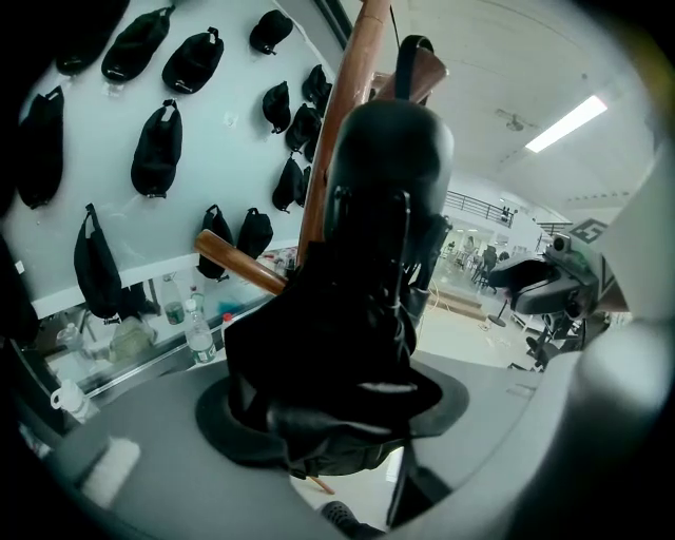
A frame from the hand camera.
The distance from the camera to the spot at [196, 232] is 0.44 m.
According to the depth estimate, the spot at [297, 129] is 0.62 m from the camera.
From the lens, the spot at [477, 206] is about 3.74 m away.
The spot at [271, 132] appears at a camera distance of 0.53 m.
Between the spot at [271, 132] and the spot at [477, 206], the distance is 5.71 m.
